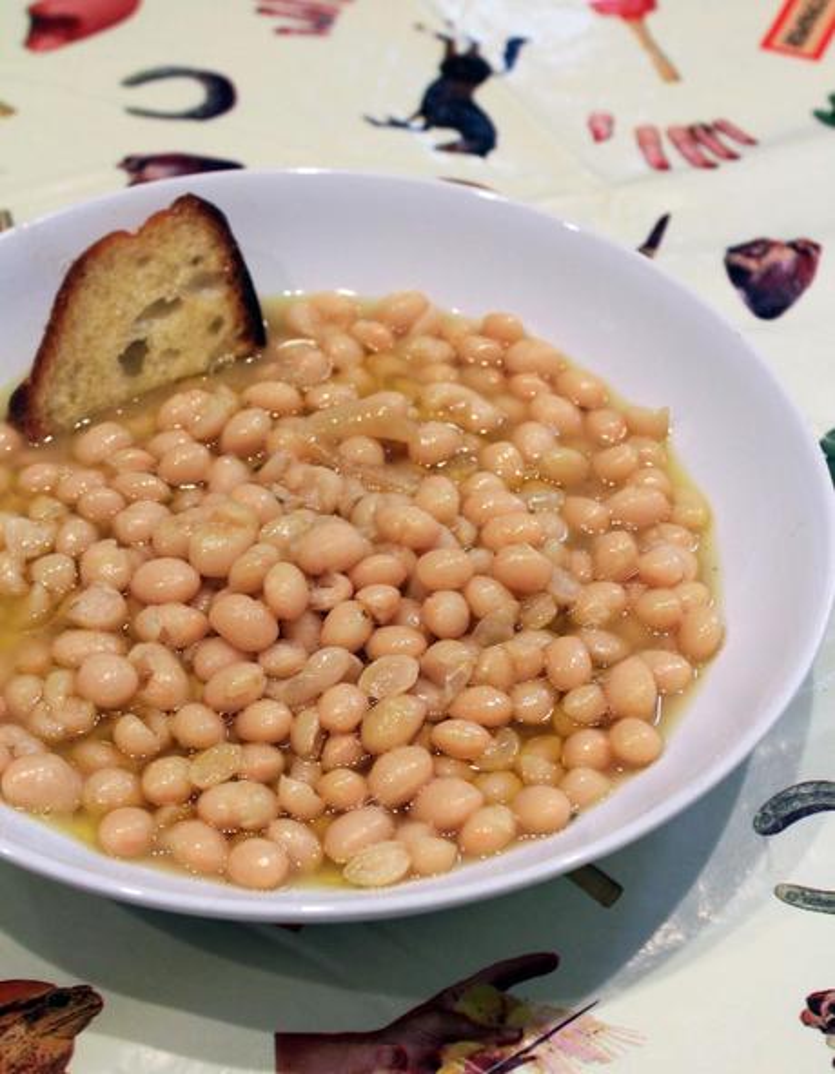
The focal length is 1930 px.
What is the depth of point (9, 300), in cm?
46.7
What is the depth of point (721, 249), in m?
0.550
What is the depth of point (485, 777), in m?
0.398
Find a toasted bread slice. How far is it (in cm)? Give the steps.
Location: (140, 318)
Edge pixels: (11, 421), (235, 242)
Size in pixels = √((235 - 11)² + (421 - 242)²) = 287 px
Real size ≈ 7.0 cm
Depth = focal length × real size / size in pixels = 1930 × 7.0 / 287 = 47.1 cm
